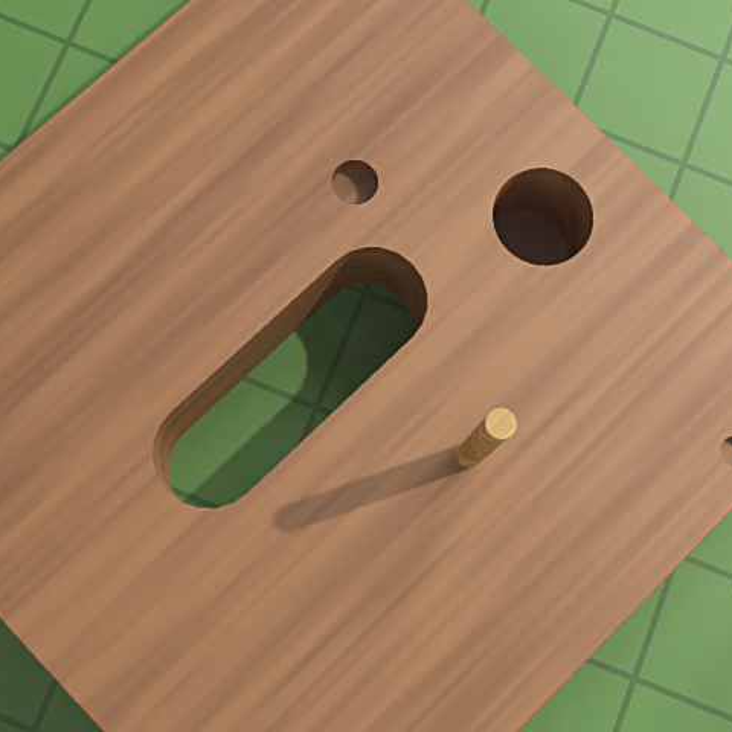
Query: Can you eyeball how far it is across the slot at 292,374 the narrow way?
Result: ~30mm
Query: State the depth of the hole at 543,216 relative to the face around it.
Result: ~37mm
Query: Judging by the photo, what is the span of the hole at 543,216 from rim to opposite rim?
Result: ~29mm
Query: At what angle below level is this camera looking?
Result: ~79 degrees
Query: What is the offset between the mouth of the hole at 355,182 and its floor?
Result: ~7mm
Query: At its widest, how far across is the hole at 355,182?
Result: ~13mm
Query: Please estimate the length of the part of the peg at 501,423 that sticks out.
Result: ~58mm
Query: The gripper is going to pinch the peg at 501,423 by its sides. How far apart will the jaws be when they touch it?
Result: ~7mm
